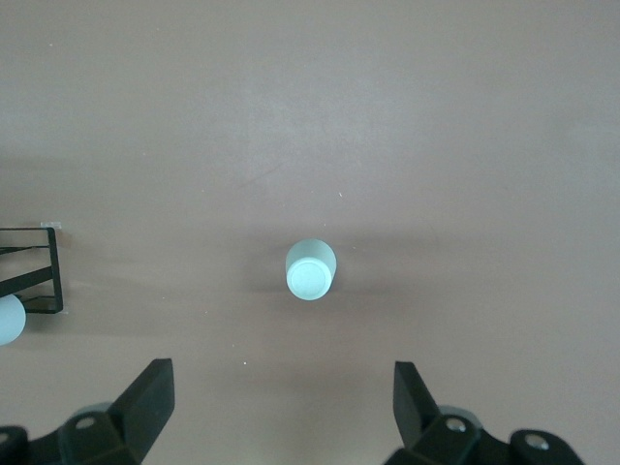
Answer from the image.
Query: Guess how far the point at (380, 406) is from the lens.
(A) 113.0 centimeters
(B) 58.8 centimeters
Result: B
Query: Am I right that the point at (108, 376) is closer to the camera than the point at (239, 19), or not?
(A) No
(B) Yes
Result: A
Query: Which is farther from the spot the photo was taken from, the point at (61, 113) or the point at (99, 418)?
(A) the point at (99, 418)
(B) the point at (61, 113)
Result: B
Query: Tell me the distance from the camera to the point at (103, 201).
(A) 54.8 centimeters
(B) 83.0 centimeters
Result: A
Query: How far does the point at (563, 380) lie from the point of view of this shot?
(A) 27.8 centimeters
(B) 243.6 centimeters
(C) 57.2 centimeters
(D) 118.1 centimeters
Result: C
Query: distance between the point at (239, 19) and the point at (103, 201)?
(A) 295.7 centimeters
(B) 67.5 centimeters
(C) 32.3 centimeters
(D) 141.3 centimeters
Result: C
